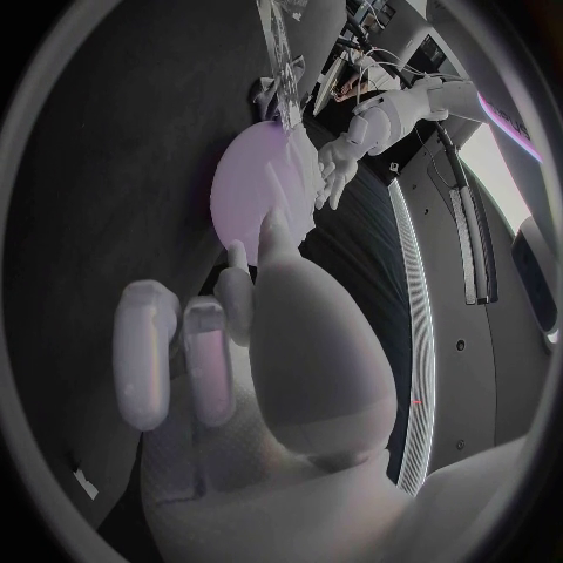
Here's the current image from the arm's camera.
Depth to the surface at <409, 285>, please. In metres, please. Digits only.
1.211
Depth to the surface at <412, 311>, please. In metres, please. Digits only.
1.114
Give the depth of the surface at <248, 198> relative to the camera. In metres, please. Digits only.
0.177
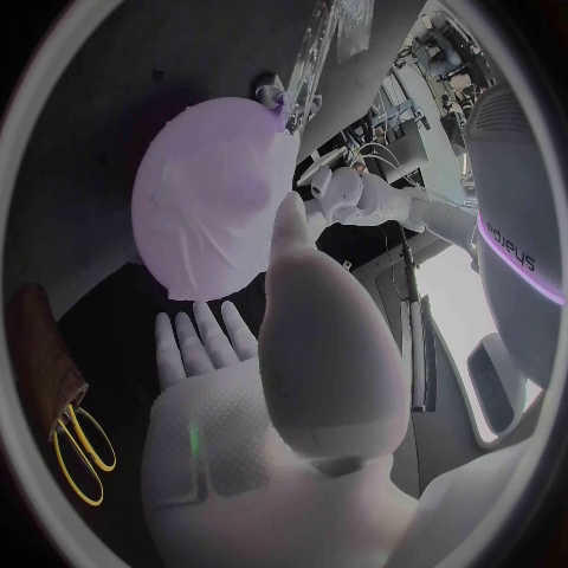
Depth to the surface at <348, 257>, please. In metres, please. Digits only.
2.217
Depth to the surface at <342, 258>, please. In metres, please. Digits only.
2.278
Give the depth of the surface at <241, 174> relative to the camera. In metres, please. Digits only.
0.097
